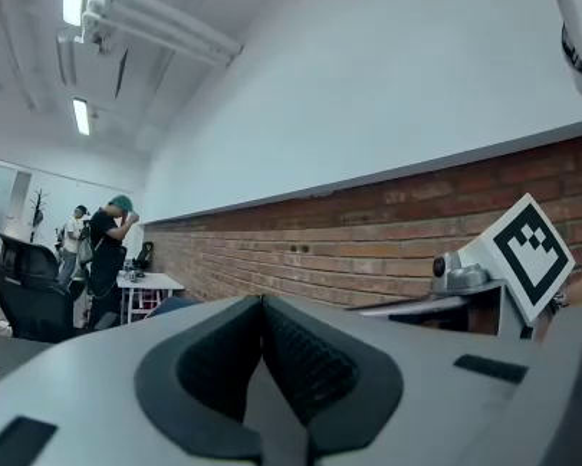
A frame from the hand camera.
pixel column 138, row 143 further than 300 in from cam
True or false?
False.
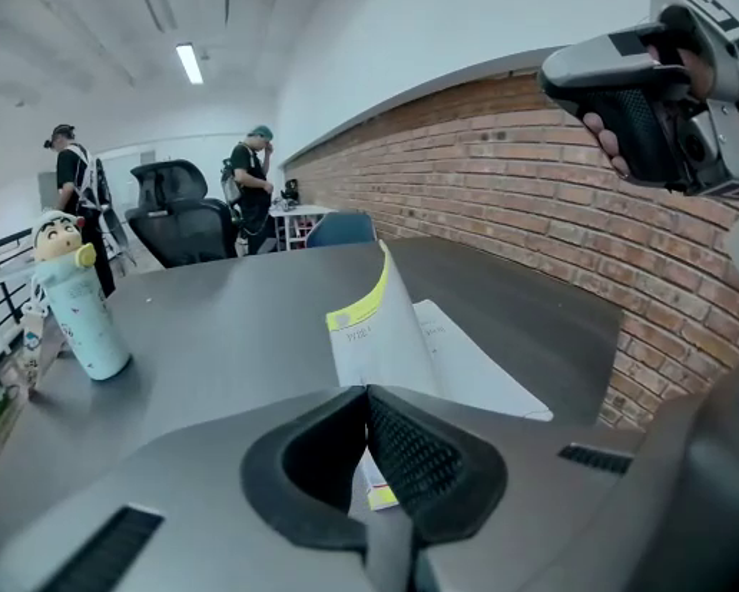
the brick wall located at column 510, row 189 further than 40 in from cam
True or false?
False.
